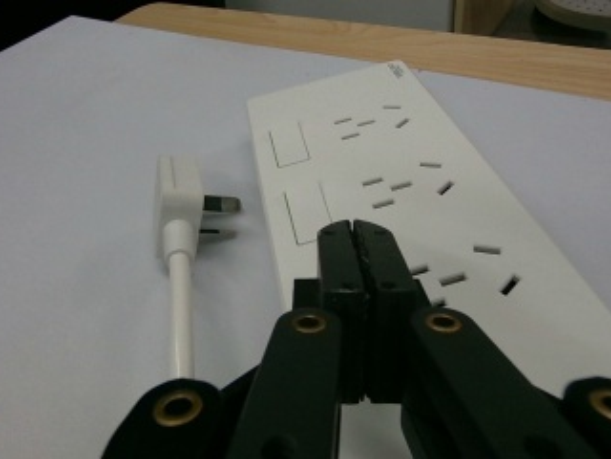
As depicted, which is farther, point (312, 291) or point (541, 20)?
point (541, 20)

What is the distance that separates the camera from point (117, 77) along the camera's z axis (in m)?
0.326

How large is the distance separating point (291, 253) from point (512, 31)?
169.8 centimetres

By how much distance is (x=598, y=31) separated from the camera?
4.536ft

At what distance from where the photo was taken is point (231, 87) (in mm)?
281

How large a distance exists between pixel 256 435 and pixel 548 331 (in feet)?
0.293

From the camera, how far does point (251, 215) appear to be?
0.193 m

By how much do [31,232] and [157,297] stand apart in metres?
0.095

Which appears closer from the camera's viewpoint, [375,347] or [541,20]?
[375,347]

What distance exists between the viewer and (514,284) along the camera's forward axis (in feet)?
0.390

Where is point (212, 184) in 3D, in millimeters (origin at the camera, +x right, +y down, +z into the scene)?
(-47, -23, 214)

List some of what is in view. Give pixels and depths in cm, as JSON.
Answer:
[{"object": "white power strip", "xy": [409, 201], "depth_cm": 14.6}]

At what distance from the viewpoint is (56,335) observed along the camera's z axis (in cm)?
16.7

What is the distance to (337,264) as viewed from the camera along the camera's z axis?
0.280 ft

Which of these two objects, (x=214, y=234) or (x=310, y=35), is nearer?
(x=214, y=234)

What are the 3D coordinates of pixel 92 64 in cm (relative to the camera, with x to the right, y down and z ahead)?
(-18.0, -14.0, 35.4)

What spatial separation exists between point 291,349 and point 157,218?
120 mm

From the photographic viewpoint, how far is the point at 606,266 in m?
0.142
